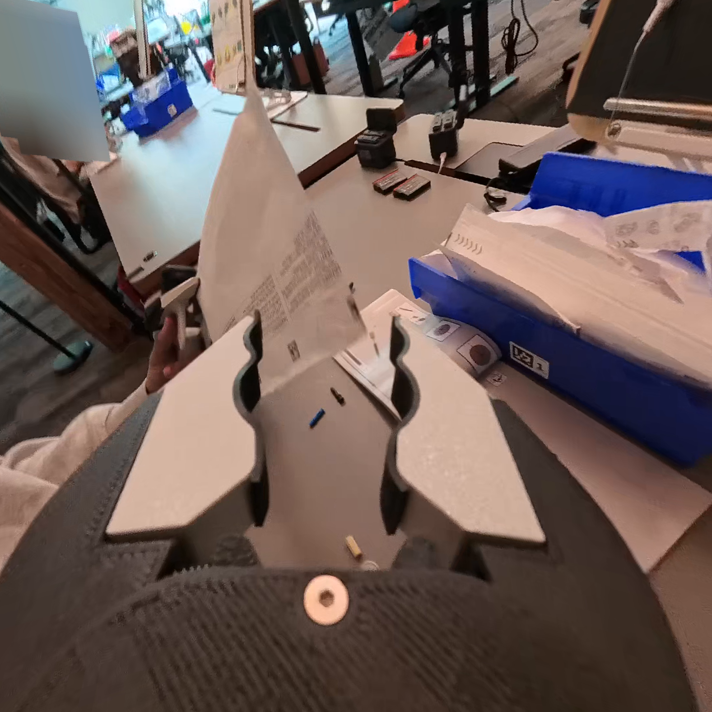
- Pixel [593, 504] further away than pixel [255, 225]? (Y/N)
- N
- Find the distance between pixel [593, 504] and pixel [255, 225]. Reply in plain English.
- Straight-line distance, pixel [593, 504] to pixel [255, 225]: 19.1 centimetres.
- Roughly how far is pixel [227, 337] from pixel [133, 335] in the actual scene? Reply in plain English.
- A straight line from pixel [227, 337] to pixel [133, 335] would be 215.3 centimetres long.
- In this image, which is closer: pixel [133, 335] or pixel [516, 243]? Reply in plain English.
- Between pixel [516, 243] and pixel [133, 335], the nearer to the camera turns out to be pixel [516, 243].
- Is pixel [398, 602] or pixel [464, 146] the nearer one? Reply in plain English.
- Looking at pixel [398, 602] and pixel [464, 146], what sits nearer the lens is pixel [398, 602].
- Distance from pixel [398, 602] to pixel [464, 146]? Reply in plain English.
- The direct distance between pixel [464, 146] and pixel [398, 602] works out to 80.2 centimetres.
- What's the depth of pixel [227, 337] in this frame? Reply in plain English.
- From where the picture was taken, pixel [227, 337] is about 11.3 centimetres away.
